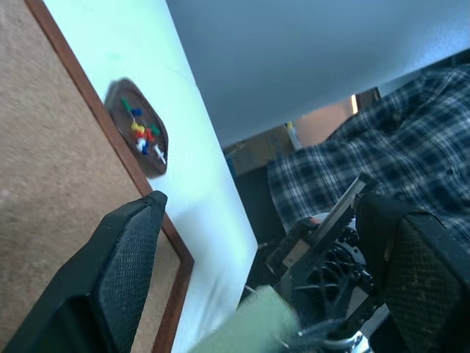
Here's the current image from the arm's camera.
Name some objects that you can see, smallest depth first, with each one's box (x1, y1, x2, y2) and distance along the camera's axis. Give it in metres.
cork board: [0, 0, 180, 352], 0.167 m
colorful push pin: [136, 138, 147, 153], 0.274 m
colorful push pin: [131, 121, 145, 134], 0.277 m
colorful push pin: [134, 131, 146, 140], 0.277 m
brown wooden bowl: [104, 79, 168, 177], 0.288 m
colorful push pin: [130, 108, 142, 116], 0.290 m
colorful push pin: [145, 128, 155, 143], 0.300 m

